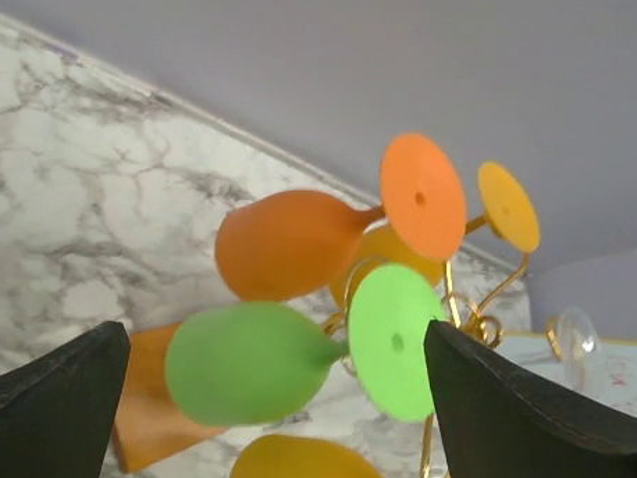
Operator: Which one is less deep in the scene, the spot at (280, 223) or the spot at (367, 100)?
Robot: The spot at (280, 223)
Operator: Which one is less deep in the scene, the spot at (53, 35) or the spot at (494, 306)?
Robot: The spot at (53, 35)
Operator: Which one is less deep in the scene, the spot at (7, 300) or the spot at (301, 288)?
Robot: The spot at (301, 288)
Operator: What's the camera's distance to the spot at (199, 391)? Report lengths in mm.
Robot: 337 mm
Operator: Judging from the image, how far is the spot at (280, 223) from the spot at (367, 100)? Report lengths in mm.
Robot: 333 mm
